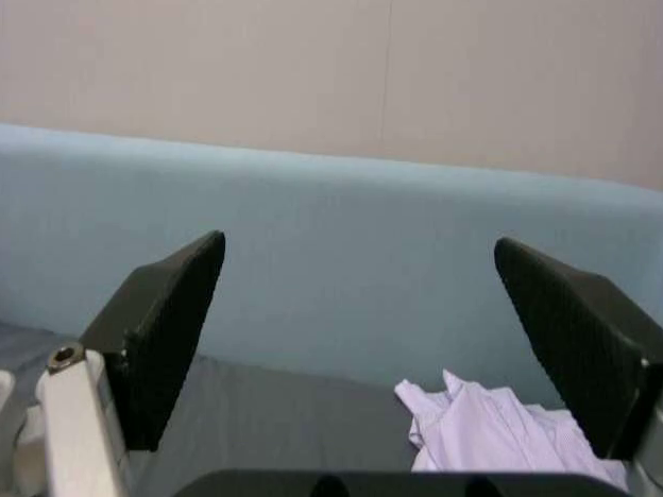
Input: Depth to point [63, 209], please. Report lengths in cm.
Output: approximately 84.5 centimeters
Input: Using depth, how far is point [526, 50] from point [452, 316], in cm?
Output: approximately 47.6 centimeters
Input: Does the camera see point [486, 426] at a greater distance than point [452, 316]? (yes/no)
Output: no
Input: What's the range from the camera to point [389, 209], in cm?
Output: approximately 76.0 centimeters
